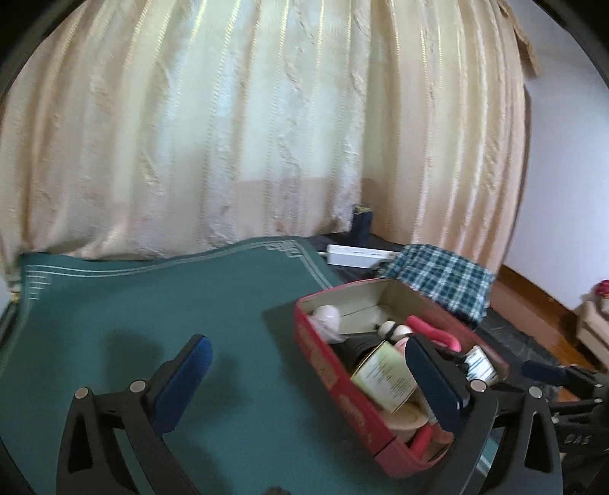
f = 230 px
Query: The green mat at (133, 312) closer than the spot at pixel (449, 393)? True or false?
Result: False.
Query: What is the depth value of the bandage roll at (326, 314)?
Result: 29.3 centimeters.
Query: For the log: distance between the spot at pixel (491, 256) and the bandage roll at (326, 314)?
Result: 136.4 centimeters.
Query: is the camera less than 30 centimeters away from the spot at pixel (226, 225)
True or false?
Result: False.
